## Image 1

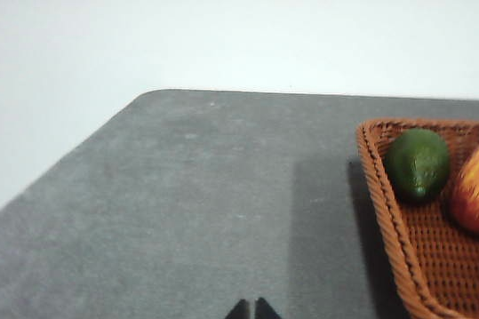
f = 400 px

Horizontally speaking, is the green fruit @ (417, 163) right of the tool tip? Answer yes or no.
yes
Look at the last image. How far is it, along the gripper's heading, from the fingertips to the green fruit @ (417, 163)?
~237 millimetres
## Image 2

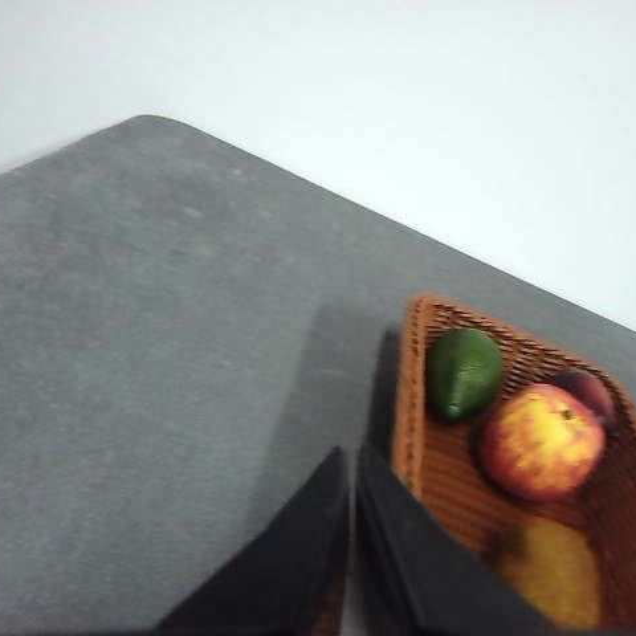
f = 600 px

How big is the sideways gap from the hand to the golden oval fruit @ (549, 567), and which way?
right: 96 millimetres
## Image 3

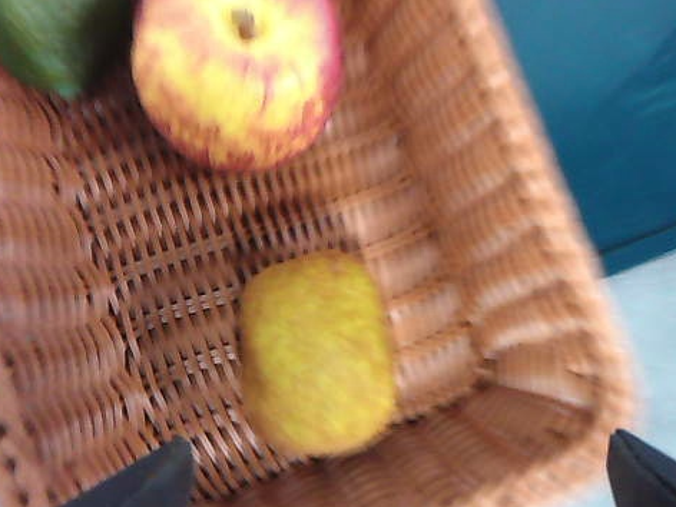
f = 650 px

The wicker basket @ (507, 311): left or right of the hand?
right
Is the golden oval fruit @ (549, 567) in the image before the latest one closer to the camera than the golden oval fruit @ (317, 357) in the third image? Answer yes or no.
no
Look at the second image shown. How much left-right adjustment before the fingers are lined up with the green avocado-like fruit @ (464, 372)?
right: 75 millimetres
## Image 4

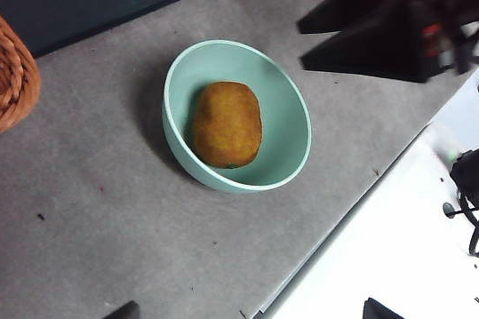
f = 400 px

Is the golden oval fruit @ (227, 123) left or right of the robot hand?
left
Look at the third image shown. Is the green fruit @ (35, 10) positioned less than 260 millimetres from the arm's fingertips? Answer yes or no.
yes
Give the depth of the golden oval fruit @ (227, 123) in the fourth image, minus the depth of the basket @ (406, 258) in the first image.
70 millimetres
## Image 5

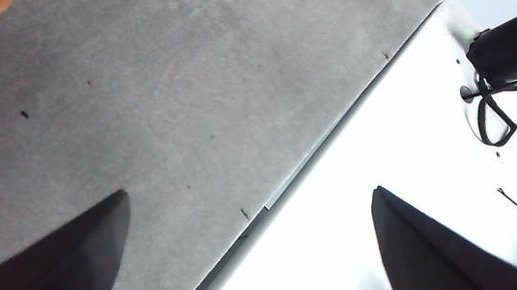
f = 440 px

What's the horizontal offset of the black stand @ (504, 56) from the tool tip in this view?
right: 255 millimetres
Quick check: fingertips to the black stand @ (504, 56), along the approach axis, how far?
~327 millimetres
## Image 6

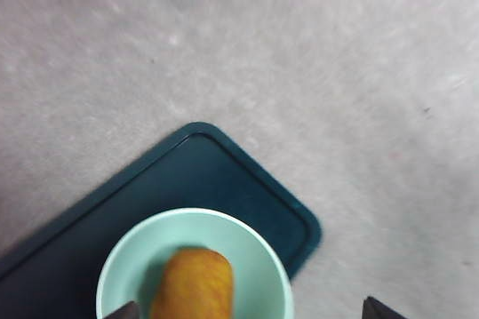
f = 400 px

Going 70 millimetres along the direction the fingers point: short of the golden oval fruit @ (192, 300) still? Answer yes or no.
yes
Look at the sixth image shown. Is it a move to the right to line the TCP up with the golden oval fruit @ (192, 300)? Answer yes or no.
no
